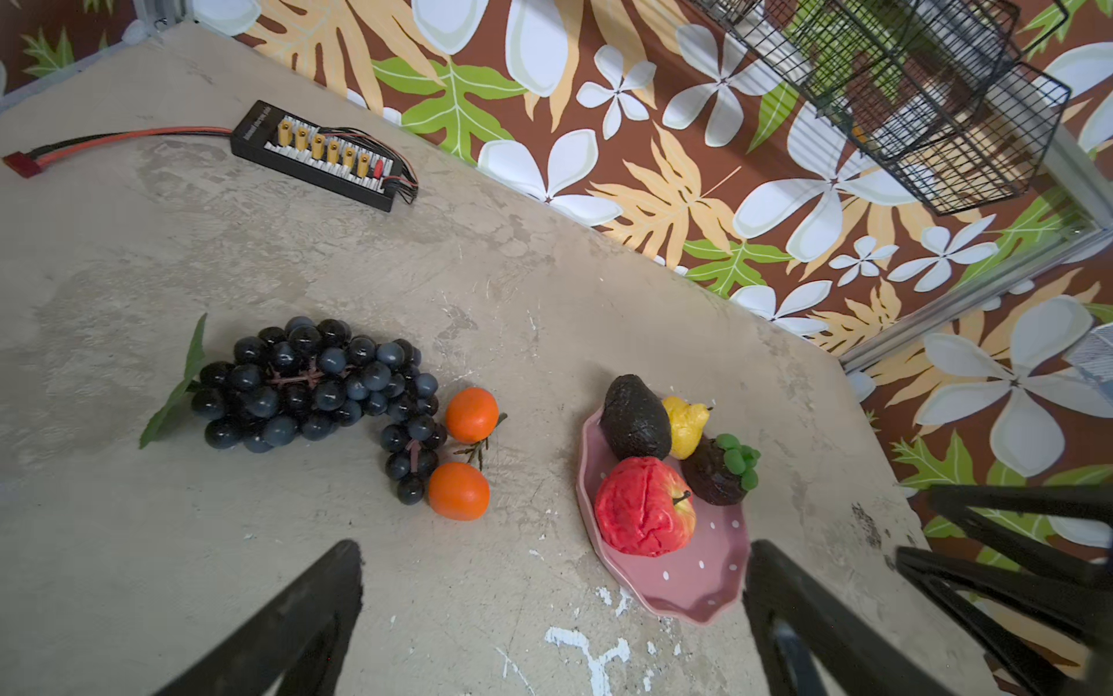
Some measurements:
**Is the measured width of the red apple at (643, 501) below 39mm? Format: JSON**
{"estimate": false}

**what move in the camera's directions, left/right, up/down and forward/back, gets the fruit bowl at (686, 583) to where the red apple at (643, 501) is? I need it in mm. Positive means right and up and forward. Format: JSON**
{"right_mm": -49, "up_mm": 88, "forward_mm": -55}

